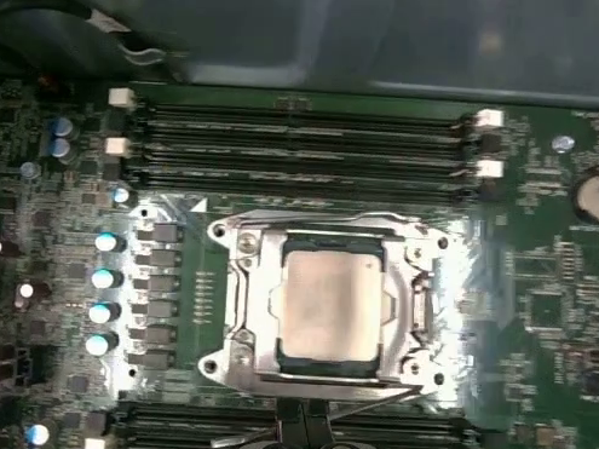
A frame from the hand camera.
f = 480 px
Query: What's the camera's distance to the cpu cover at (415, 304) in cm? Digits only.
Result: 19.7
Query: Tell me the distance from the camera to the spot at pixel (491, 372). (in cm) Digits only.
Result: 20.2
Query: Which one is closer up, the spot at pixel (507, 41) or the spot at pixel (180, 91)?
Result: spot at pixel (507, 41)
